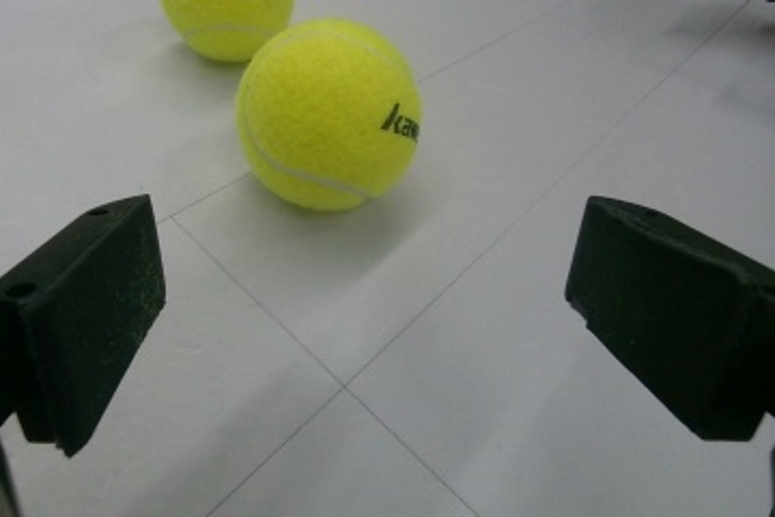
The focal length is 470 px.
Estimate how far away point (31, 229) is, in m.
0.163
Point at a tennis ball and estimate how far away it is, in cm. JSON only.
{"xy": [328, 91], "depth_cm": 13.8}
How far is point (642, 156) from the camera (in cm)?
23.4
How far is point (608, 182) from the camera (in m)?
0.218
